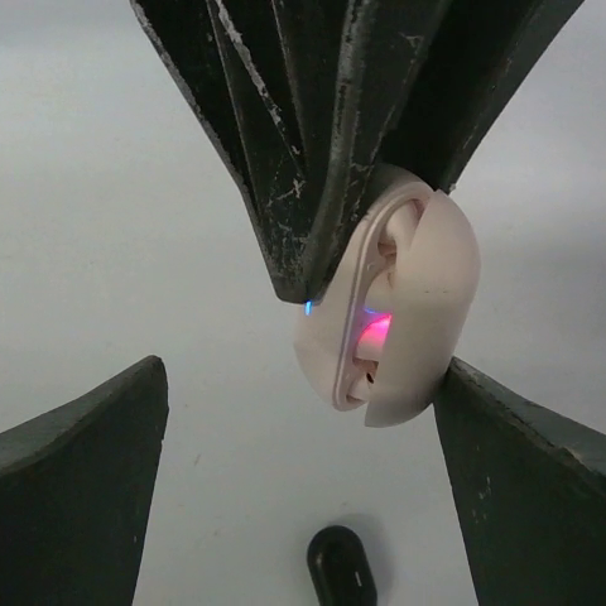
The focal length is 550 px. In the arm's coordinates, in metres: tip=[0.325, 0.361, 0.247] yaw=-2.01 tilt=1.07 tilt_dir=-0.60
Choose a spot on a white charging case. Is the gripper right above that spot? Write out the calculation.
White charging case: pixel (380, 328)
Going straight down, the gripper lands at: (299, 367)
Gap right in the image ≈ 0.009 m
Gap up in the image ≈ 0.006 m
Image right, in the arm's axes = (cos(yaw), sin(yaw)) = (cos(-2.01), sin(-2.01)) = (-0.425, -0.905)
Image up, in the arm's axes = (-sin(yaw), cos(yaw)) = (0.905, -0.425)
Move = gap right * image right + gap up * image up = 0.009 * (-0.425, -0.905) + 0.006 * (0.905, -0.425) = (0.002, -0.011) m
Goal = tip + move = (0.325, 0.361) + (0.002, -0.011) = (0.327, 0.350) m
Distance to move = sqrt(0.002^2 + (-0.011)^2) = 0.011 m
Lined up (within 0.02 m)? 0.011 < 0.02, so yes
